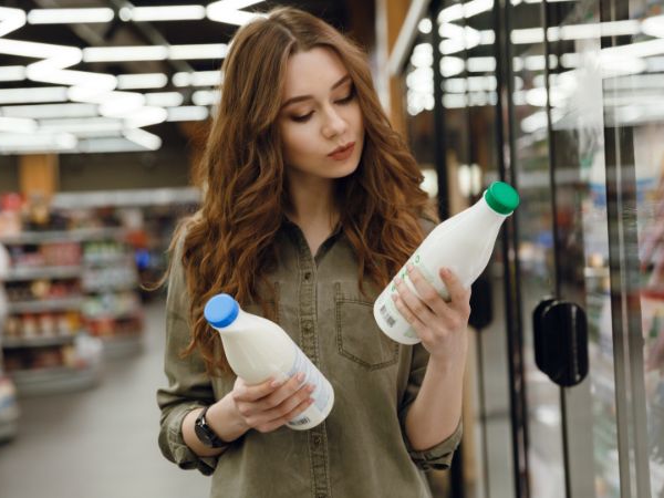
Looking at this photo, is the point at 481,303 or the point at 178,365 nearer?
the point at 178,365

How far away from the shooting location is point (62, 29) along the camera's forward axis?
8580mm

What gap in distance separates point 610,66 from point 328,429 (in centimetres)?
84

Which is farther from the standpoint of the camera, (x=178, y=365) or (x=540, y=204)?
(x=540, y=204)

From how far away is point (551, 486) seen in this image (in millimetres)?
2492

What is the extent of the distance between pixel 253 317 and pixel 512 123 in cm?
128

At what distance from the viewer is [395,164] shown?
136 centimetres

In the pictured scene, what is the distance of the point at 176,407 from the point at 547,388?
1590 millimetres

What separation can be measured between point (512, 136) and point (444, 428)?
107cm

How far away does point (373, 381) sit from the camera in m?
1.32

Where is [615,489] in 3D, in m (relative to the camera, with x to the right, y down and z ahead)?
(0.66, 0.56, 1.78)

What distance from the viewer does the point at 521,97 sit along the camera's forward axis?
2.37 meters

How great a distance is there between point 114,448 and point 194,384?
4.84m

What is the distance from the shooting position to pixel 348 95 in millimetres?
1304

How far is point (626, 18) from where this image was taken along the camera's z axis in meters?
1.33

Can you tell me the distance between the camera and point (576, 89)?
1662 mm

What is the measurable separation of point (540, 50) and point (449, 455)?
1201mm

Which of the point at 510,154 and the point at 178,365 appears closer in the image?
the point at 178,365

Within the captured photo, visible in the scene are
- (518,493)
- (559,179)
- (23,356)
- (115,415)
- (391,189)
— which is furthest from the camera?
(23,356)

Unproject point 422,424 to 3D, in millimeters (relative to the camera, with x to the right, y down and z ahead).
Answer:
(156, 304, 1333)

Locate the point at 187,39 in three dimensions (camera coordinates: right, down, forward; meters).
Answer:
(-1.75, -2.55, 9.35)

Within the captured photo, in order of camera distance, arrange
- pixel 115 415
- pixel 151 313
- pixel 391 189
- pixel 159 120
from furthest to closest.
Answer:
pixel 151 313
pixel 159 120
pixel 115 415
pixel 391 189

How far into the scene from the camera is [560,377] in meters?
1.69
